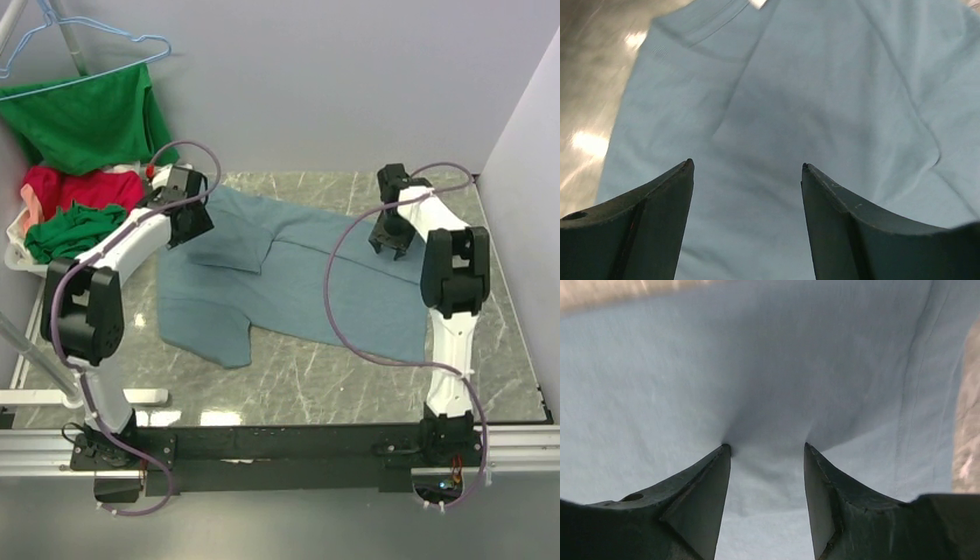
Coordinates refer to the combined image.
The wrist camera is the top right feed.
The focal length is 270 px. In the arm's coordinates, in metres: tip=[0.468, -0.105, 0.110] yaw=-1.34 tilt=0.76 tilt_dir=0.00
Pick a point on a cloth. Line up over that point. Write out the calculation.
Cloth: pixel (815, 92)
Going straight down, the gripper lands at: (730, 140)
Gap right in the picture ≈ 0.078 m
Gap up in the picture ≈ 0.042 m
Picture right, in the arm's axes = (cos(yaw), sin(yaw)) = (cos(-1.34), sin(-1.34)) = (0.229, -0.973)
Picture up, in the arm's axes = (-sin(yaw), cos(yaw)) = (0.973, 0.229)
Move = gap right × picture right + gap up × picture up = 0.078 × (0.229, -0.973) + 0.042 × (0.973, 0.229) = (0.059, -0.066) m
Goal = tip + move = (0.468, -0.105) + (0.059, -0.066) = (0.527, -0.171) m
Distance to move = √(0.059² + (-0.066)²) = 0.089 m
Lined up already (within 0.02 m)? 0.089 ≥ 0.02, so no
